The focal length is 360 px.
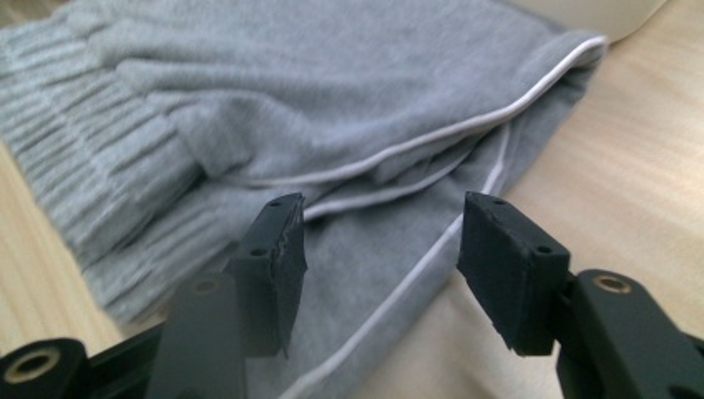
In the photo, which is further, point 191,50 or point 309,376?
point 191,50

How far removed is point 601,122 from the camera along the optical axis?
5.81 inches

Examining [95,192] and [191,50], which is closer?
[95,192]

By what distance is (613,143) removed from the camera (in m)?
0.141

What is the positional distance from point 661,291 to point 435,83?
9.7 cm

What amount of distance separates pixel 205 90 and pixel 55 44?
0.077 meters

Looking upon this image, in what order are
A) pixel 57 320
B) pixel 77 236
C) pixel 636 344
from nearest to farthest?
pixel 636 344
pixel 77 236
pixel 57 320

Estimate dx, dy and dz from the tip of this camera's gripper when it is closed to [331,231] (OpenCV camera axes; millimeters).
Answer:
(-16, 4, 8)

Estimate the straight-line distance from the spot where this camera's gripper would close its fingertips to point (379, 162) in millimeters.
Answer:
18

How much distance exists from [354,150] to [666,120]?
134 mm

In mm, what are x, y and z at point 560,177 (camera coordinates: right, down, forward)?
(79, -8, 136)

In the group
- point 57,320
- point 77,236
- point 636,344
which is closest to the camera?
point 636,344

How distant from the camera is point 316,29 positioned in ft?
0.507

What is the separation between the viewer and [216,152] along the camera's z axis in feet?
0.354

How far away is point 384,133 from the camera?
10.7 cm

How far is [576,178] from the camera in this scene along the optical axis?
13.5 cm

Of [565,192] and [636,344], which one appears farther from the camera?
[565,192]

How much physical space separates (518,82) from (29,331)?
0.616 feet

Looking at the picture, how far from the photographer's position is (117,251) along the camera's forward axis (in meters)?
0.108

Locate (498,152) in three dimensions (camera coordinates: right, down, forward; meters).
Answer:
(0.053, -0.017, 0.130)

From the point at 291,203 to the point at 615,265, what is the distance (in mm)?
106

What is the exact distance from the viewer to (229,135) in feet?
0.358

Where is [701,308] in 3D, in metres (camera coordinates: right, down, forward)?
(0.104, 0.033, 0.107)

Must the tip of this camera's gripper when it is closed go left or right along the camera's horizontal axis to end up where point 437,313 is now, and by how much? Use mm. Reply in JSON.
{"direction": "right", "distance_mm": 18}

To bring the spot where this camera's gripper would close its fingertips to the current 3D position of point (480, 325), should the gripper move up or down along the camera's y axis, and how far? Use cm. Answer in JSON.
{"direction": "down", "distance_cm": 3.2}

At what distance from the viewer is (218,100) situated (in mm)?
109
